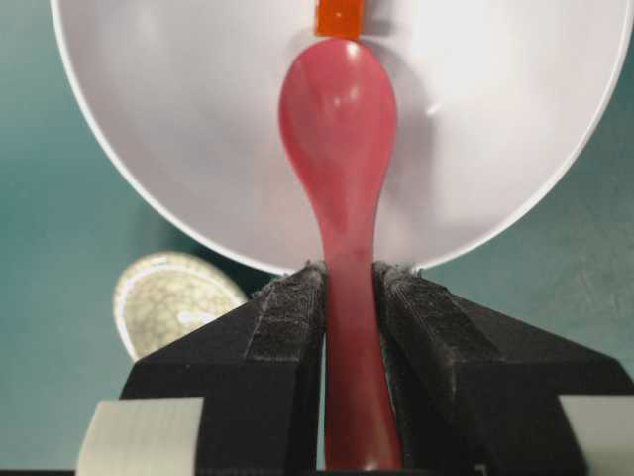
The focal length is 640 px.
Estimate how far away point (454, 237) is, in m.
0.187
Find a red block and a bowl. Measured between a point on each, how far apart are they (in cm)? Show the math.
Red block: at (341, 17), depth: about 20.4 cm
Bowl: at (514, 149), depth: about 18.5 cm
Gap across the image: about 6.6 cm
Depth gap = 20.4 - 18.5 = 1.9 cm
Total distance = sqrt(gap across the image^2 + depth gap^2) = sqrt(6.6^2 + 1.9^2) = 6.9 cm
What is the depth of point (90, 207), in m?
0.290
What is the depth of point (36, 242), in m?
0.307
